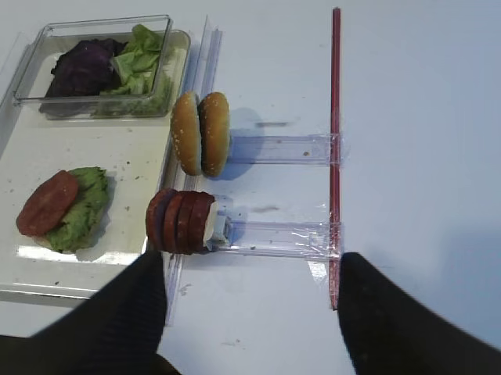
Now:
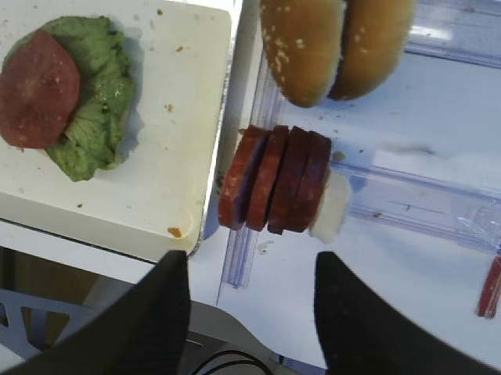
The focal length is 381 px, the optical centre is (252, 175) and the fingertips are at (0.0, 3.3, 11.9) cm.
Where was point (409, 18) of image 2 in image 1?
[227, 121]
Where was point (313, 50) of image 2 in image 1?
[187, 133]
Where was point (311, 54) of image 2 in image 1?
[186, 135]
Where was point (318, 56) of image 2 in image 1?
[189, 135]
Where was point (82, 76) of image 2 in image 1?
[79, 189]
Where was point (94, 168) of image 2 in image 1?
[75, 237]
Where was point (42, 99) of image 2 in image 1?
[52, 202]
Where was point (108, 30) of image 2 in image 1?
[98, 169]
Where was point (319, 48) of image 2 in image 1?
[189, 132]
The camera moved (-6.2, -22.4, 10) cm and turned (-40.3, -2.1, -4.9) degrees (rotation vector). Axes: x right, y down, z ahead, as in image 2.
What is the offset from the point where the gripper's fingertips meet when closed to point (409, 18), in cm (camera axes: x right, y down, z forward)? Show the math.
Same point in image 1: (227, 121)
Lens distortion: small
Without the rotation = (227, 121) rotated by (40.3, 2.1, 4.9) degrees = (256, -255)
Shift in y = -255 - 18 = -273 px
Pixels from centre = -255 - 175 = -430 px
Depth = (focal length * move down - pixels from centre * move ahead) / shift = (381 * (-22.4) - (-430) * 10) / (-273) = (-8534.4 - (-4300)) / (-273) = -4234.4 / (-273) = 15.5 cm
Right of the camera = (x - centre x) * depth / focal length = (409 - 252) * 15.5 / 381 = 6.4 cm
Down from the camera = (y - centre y) * depth / focal length = (18 - 175) * 15.5 / 381 = -6.4 cm
Offset = (right, down, depth) - fingertips = (6.4, -6.4, 15.5) - (0.0, 3.3, 11.9) = (6.4, -9.7, 3.6) cm
Between the fingers? no
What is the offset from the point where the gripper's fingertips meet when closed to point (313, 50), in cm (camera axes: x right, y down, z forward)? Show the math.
Same point in image 1: (187, 133)
Lens distortion: small
Without the rotation = (187, 133) rotated by (40.3, 2.1, 4.9) degrees = (197, -235)
Shift in y = -235 - 50 = -285 px
Pixels from centre = -235 - 175 = -410 px
Depth = (focal length * move down - pixels from centre * move ahead) / shift = (381 * (-22.4) - (-410) * 10) / (-285) = (-8534.4 - (-4100)) / (-285) = -4434.4 / (-285) = 15.6 cm
Right of the camera = (x - centre x) * depth / focal length = (313 - 252) * 15.6 / 381 = 2.5 cm
Down from the camera = (y - centre y) * depth / focal length = (50 - 175) * 15.6 / 381 = -5.1 cm
Offset = (right, down, depth) - fingertips = (2.5, -5.1, 15.6) - (0.0, 3.3, 11.9) = (2.5, -8.4, 3.7) cm
Between the fingers? no
